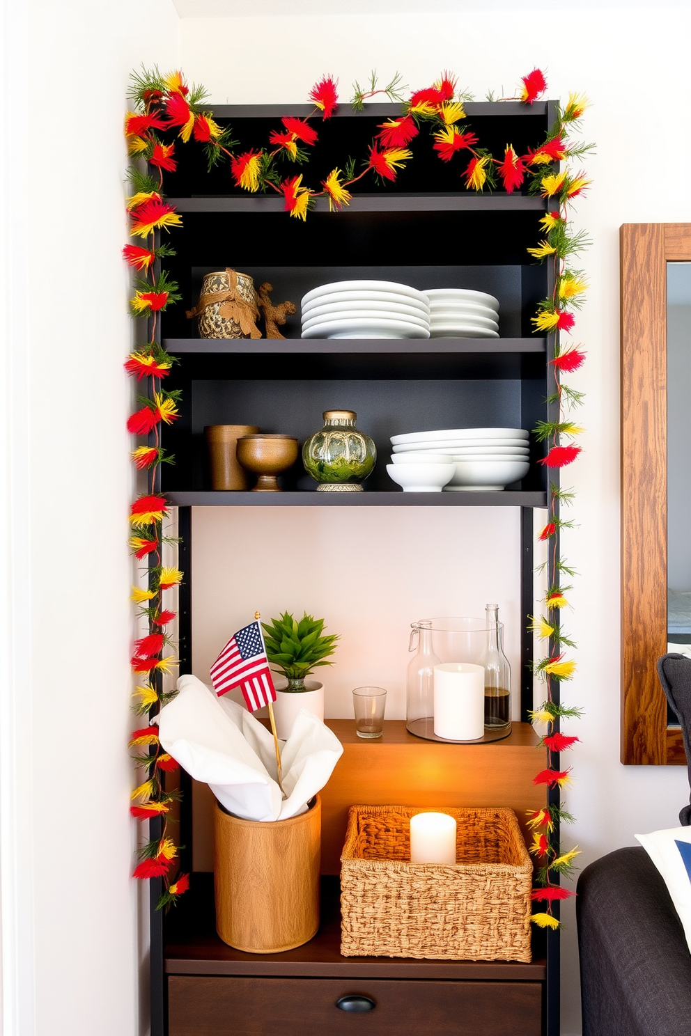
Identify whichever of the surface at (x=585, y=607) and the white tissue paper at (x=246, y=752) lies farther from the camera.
The surface at (x=585, y=607).
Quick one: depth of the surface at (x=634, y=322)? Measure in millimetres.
1934 mm.
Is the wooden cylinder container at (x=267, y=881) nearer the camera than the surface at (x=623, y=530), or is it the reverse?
The wooden cylinder container at (x=267, y=881).
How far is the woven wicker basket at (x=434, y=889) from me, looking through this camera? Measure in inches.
63.2 in.
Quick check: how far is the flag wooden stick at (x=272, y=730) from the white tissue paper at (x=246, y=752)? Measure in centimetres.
12.5 cm.
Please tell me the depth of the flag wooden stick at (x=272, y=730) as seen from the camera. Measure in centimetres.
179.0 cm.
